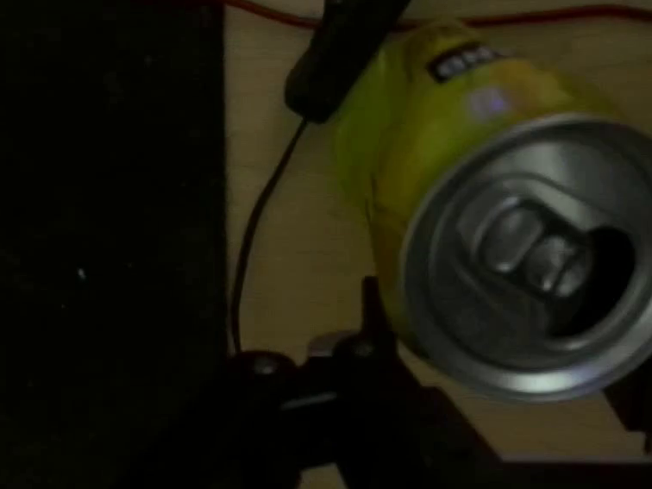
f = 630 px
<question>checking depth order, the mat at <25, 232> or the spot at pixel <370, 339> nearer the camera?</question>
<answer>The spot at pixel <370, 339> is closer.</answer>
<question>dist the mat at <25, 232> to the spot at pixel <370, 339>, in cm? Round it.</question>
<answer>Close to 19 cm.</answer>
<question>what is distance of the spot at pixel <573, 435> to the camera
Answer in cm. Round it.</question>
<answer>Roughly 27 cm from the viewpoint.</answer>
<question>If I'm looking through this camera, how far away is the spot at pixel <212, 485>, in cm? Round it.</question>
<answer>Close to 9 cm.</answer>
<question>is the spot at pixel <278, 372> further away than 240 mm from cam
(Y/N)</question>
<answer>N</answer>
